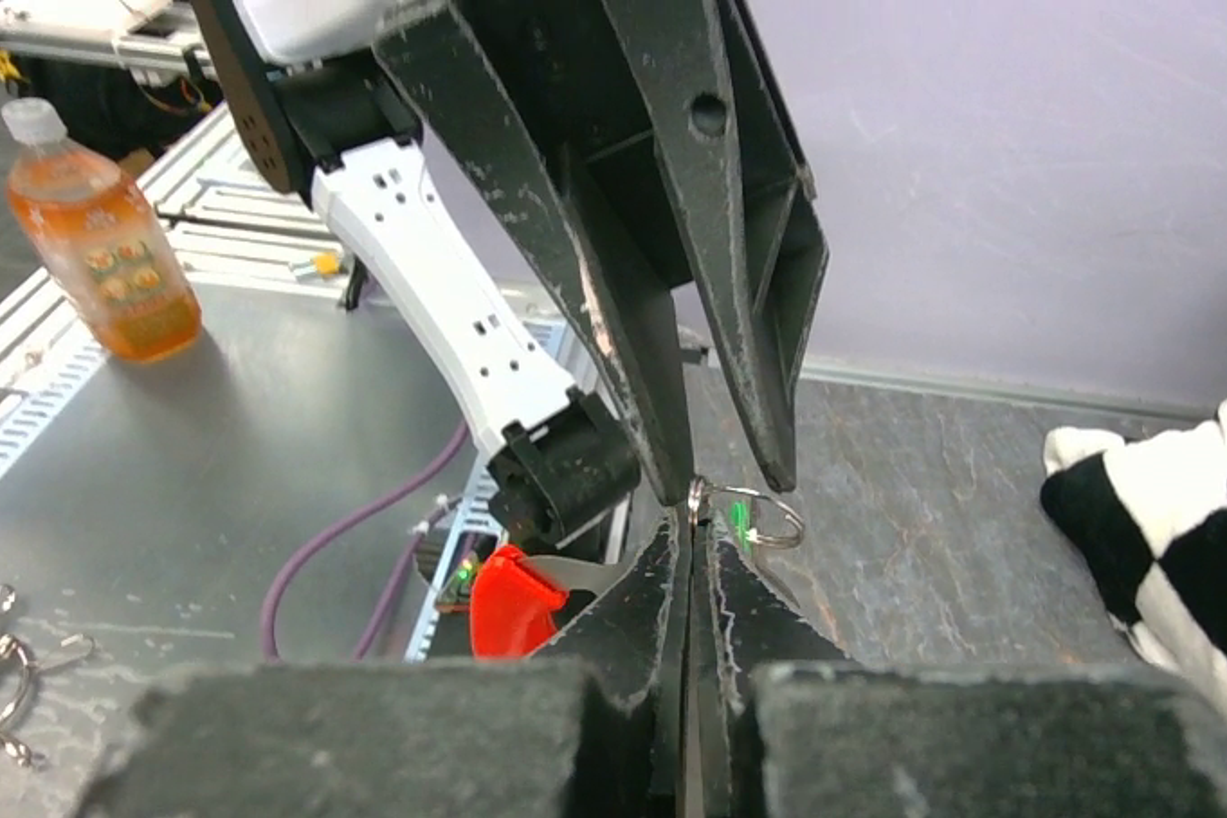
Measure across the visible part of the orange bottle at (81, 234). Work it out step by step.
True size: about 8.4 cm
Edges: (42, 257), (143, 198)
Apparent size = sqrt((143 - 42)^2 + (257 - 198)^2) = 117 px
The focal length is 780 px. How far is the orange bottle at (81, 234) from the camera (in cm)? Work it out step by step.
Distance = focal length * true size / apparent size = 780 * 8.4 / 117 = 56.0 cm
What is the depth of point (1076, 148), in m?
0.639
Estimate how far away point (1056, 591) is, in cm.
59.9
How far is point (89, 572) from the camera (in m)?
0.529
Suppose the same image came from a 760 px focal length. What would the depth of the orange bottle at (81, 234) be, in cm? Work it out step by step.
Distance = focal length * true size / apparent size = 760 * 8.4 / 117 = 54.6 cm
